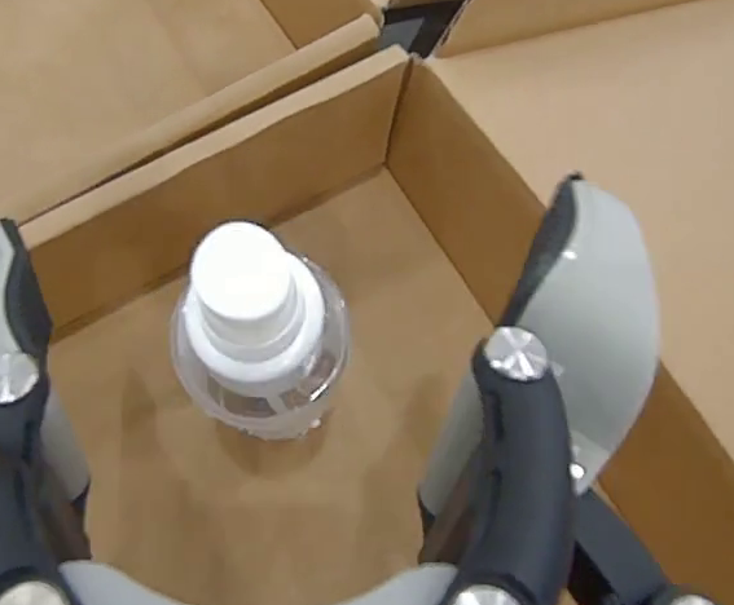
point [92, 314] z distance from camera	22.1 cm
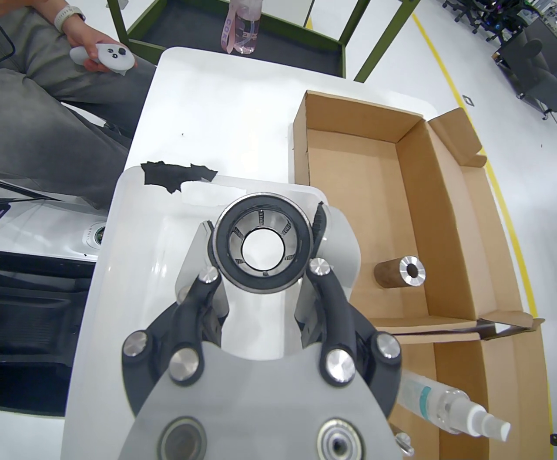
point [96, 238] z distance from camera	45.2 cm
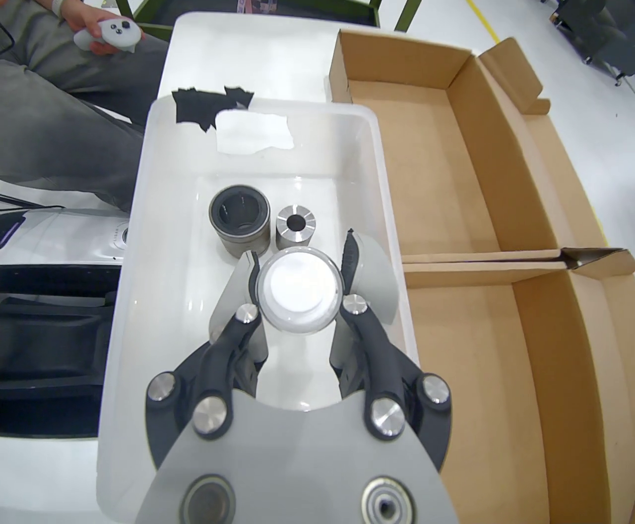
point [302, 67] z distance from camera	36.5 cm
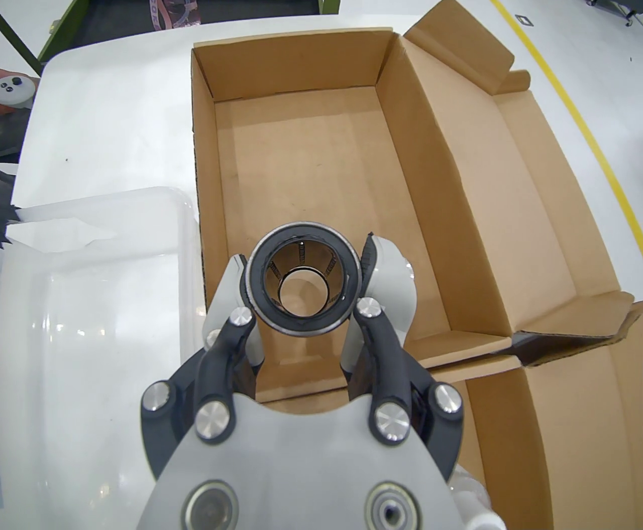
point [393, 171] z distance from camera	27.1 cm
